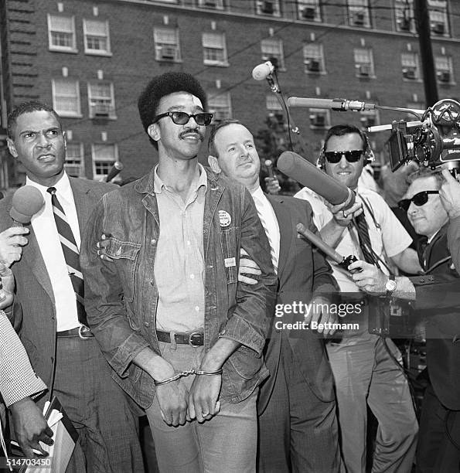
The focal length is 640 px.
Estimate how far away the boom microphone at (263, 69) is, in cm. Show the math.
Opposite edges: (253, 78), (272, 63)
Physical size parallel to the image plane ~ 13.8 cm
Size in pixels = sqrt((272 - 253)**2 + (78 - 63)**2) = 24 px
Depth = focal length * physical size / size in pixels = 640 * 13.8 / 24 = 368.0 cm
